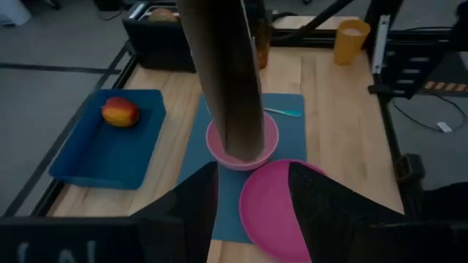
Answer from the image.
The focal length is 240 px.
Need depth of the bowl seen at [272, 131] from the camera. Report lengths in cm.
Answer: Approximately 51.1 centimeters.
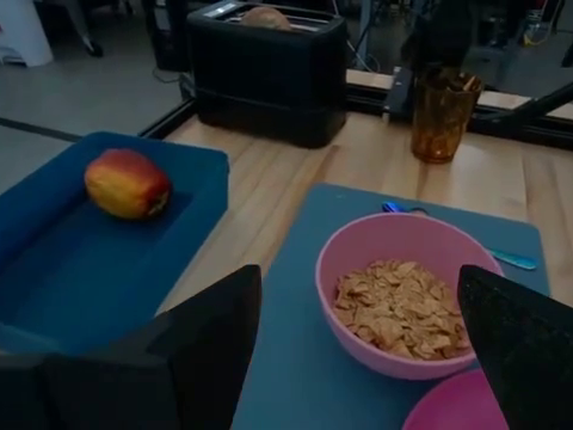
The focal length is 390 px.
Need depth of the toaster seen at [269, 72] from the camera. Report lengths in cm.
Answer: Approximately 53.8 centimeters.
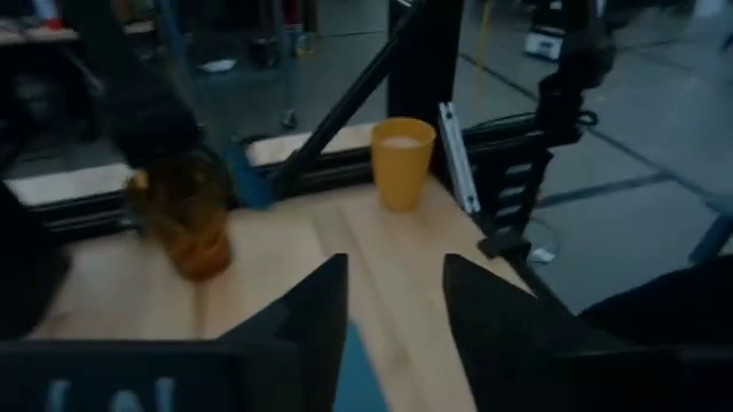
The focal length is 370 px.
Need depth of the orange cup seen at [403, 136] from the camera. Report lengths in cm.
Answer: Approximately 48.3 centimeters.
